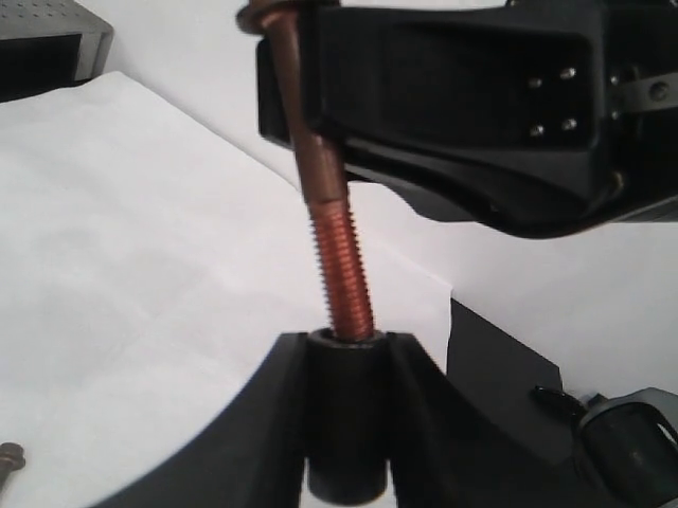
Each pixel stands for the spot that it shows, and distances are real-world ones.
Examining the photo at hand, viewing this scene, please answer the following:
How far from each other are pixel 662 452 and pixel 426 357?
37.5 centimetres

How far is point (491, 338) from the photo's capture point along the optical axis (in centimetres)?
69.8

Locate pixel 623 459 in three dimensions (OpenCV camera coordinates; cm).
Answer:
(20.8, 16.8, 38.8)

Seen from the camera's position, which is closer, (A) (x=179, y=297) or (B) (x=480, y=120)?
(B) (x=480, y=120)

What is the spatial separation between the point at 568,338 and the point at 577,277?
9.3cm

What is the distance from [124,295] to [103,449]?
136mm

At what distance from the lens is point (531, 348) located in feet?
2.367

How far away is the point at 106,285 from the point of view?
44.2cm

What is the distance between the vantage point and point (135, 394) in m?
0.382

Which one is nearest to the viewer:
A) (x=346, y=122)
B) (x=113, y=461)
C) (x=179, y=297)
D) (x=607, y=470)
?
(x=346, y=122)

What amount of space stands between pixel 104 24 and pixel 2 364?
495 mm

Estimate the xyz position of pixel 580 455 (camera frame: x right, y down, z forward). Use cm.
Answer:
(19.1, 17.9, 42.1)

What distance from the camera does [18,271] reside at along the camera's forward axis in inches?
16.12

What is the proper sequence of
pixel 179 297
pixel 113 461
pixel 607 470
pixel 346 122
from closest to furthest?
pixel 346 122 → pixel 113 461 → pixel 607 470 → pixel 179 297

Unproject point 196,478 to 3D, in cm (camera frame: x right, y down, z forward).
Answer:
(-1.8, 3.0, 6.5)

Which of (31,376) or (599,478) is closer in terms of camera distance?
(31,376)

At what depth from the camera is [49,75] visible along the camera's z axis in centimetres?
64.0

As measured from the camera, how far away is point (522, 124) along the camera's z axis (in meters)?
0.105

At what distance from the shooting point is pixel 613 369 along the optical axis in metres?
0.694

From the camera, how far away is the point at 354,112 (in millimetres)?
92

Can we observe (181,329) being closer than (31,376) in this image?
No

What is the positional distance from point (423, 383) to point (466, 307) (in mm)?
657

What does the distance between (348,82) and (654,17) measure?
6.9 centimetres
